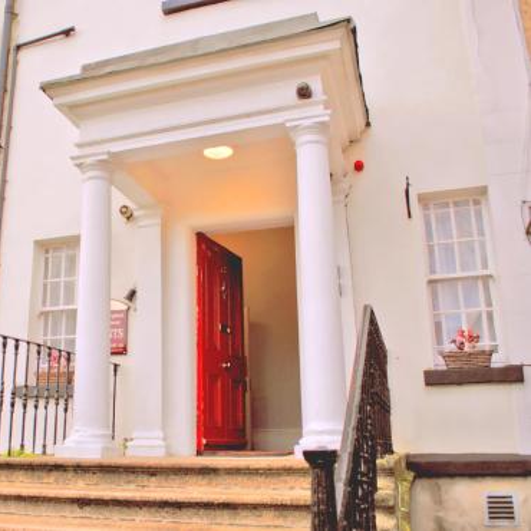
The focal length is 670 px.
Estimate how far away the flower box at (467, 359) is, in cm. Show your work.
Endpoints: (442, 358), (492, 356)
Real size ≈ 37.3 cm
Apparent size = √((492 - 442)² + (358 - 356)²) = 50 px
Distance = focal length · real size / apparent size = 670 · 37.3 / 50 = 499.8 cm
